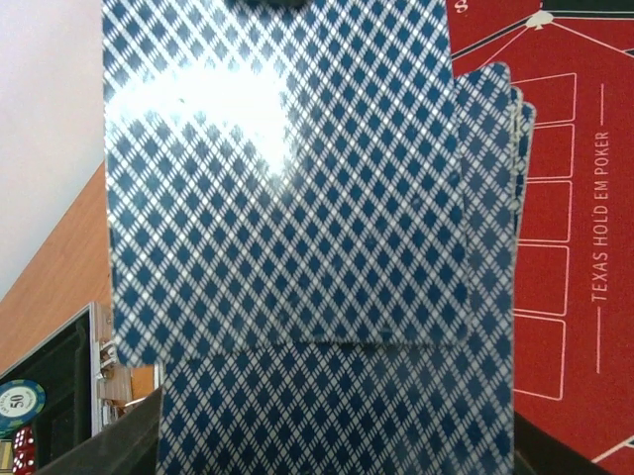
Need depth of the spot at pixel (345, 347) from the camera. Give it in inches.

2.4 in from the camera.

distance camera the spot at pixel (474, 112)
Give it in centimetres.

Roughly 6.1 cm.

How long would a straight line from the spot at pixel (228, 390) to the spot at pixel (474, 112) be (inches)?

My estimate is 2.3 in.

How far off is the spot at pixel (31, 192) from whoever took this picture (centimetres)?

Roughly 47.6 cm from the viewpoint.

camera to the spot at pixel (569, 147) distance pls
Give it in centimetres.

Its depth is about 20.8 cm.

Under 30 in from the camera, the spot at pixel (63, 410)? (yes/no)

Yes.

